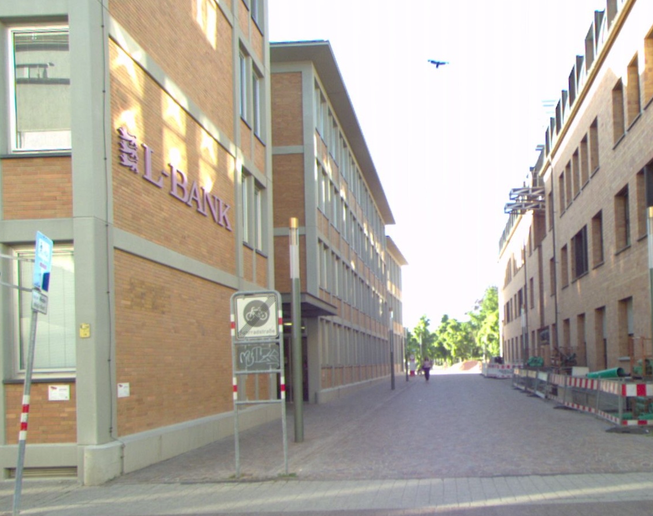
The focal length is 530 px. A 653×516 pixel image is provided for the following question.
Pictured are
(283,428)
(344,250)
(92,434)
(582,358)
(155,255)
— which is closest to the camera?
(92,434)

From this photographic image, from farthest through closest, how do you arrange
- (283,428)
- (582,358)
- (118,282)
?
(582,358), (283,428), (118,282)

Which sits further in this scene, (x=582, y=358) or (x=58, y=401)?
(x=582, y=358)

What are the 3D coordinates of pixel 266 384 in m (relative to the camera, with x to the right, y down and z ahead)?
(-1.55, 3.57, 14.95)

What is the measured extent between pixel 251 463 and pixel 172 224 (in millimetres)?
4684

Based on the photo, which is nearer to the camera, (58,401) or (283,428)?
(58,401)

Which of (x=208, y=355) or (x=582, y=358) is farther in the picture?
(x=582, y=358)

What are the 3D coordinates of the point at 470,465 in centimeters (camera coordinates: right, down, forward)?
(226, 322, 759)

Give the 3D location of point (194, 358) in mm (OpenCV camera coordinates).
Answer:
(-2517, 2056, 11069)

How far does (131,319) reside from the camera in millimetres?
9211

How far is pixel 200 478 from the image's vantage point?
798 cm

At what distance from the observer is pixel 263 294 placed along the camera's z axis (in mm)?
15248

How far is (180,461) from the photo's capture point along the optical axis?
9.58 metres

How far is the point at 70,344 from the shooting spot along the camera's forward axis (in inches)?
319

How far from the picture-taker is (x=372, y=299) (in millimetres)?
35326

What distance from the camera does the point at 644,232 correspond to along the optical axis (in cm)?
1527

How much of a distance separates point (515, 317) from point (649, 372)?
3682 centimetres

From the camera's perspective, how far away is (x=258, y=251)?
51.7 ft

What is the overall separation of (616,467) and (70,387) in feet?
26.1

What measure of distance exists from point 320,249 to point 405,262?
3944 cm

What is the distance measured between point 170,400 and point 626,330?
14.9m

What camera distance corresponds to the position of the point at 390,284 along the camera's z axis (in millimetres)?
51395

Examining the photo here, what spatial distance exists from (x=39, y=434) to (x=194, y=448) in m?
2.76
